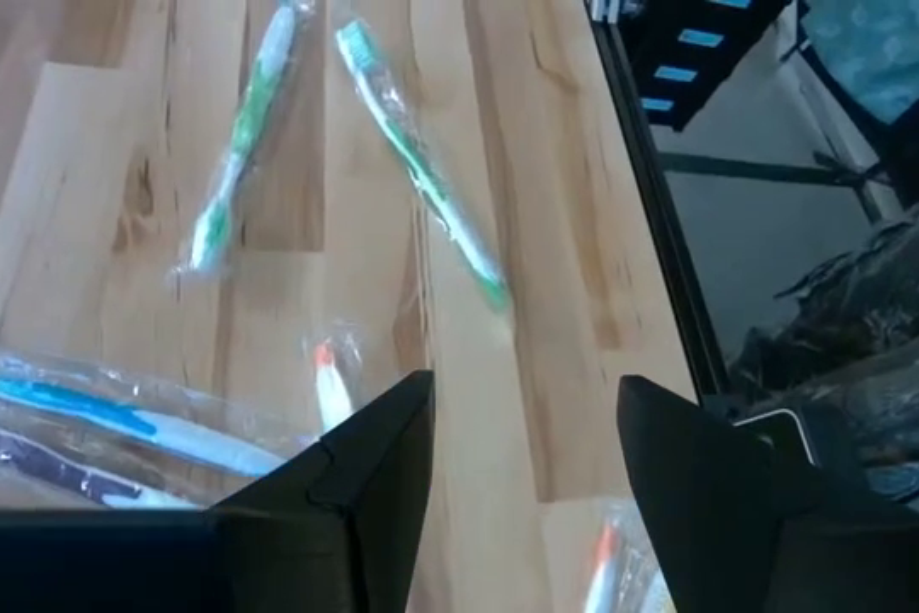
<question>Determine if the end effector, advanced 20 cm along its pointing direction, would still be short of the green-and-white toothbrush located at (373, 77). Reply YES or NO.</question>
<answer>YES.</answer>
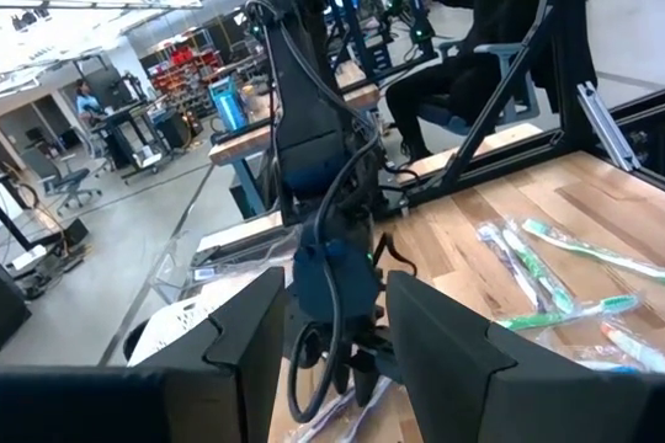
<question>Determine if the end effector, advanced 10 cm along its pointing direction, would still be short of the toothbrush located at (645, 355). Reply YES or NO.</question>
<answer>YES.</answer>
